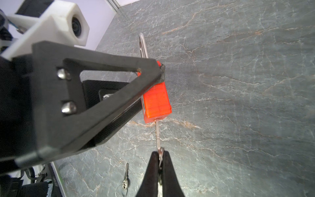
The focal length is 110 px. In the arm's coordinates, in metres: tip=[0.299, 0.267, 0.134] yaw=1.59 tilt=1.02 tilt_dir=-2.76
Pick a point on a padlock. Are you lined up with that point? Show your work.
Padlock: pixel (156, 102)
Going straight down, the gripper lands at: (193, 155)
Error right in the image ≈ 0.013 m, after correcting for the viewing angle (in raw pixels, the point is left of the landing spot)
Error up in the image ≈ 0.037 m
Image right, in the arm's axes = (cos(yaw), sin(yaw)) = (cos(1.59), sin(1.59)) = (-0.019, 1.000)
Image up, in the arm's axes = (-sin(yaw), cos(yaw)) = (-1.000, -0.019)
Move = error right * image right + error up * image up = 0.013 * (-0.019, 1.000) + 0.037 * (-1.000, -0.019) = (-0.037, 0.012) m
Goal = tip + move = (0.299, 0.267) + (-0.037, 0.012) = (0.262, 0.279) m
Length of the move = sqrt((-0.037)^2 + 0.012^2) = 0.039 m
Lined up (within 0.02 m)? 0.039 >= 0.02, so no
